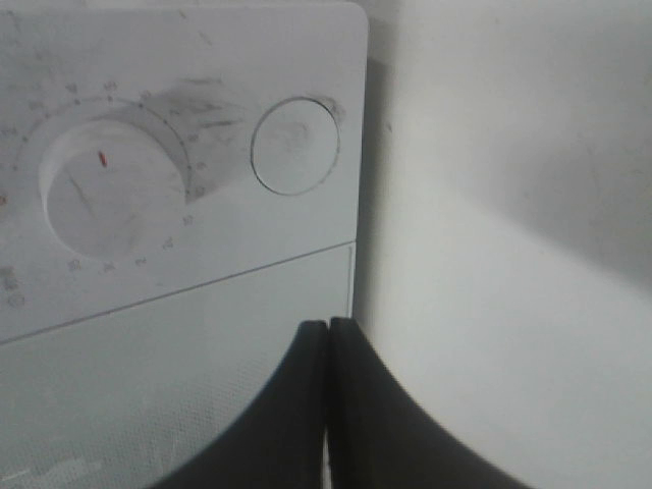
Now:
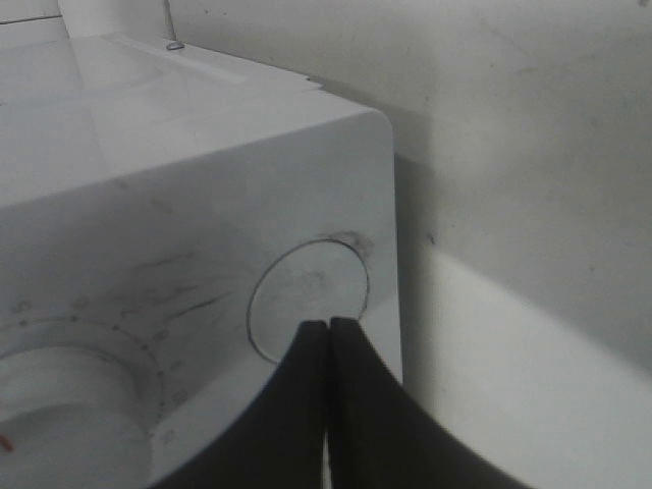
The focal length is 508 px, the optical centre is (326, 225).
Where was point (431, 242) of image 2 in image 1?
[389, 131]
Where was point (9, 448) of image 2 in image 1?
[104, 164]
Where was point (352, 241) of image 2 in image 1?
[331, 107]
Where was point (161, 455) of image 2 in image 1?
[180, 234]
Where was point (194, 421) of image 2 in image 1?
[205, 214]
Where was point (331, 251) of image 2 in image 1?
[315, 109]
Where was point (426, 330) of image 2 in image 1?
[378, 206]
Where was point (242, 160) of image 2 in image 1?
[263, 21]
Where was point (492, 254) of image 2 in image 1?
[430, 130]
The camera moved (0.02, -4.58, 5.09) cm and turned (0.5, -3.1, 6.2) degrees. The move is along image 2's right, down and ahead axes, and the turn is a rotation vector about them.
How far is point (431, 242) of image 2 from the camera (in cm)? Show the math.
Match in image 1: (389, 131)
Lens distortion: small
Corrected for the turn = (389, 131) rotated by (-0.5, 3.1, -6.2) degrees = (407, 127)
Disparity in y = 127 - 242 = -115 px
Pixels from centre = 127 - 225 = -98 px
Depth = (focal length * move down - pixels from centre * move ahead) / disparity = (508 * (-4.58) - (-98) * 5.09) / (-115) = (-2326.64 - (-498.82)) / (-115) = -1827.82 / (-115) = 15.9 cm
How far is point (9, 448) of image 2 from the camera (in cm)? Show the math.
Match in image 1: (104, 164)
Lens distortion: small
Corrected for the turn = (104, 164) rotated by (-0.5, 3.1, -6.2) degrees = (131, 192)
Disparity in y = 192 - 448 = -256 px
Pixels from centre = 192 - 225 = -33 px
Depth = (focal length * move down - pixels from centre * move ahead) / disparity = (508 * (-4.58) - (-33) * 5.09) / (-256) = (-2326.64 - (-167.97)) / (-256) = -2158.67 / (-256) = 8.4 cm
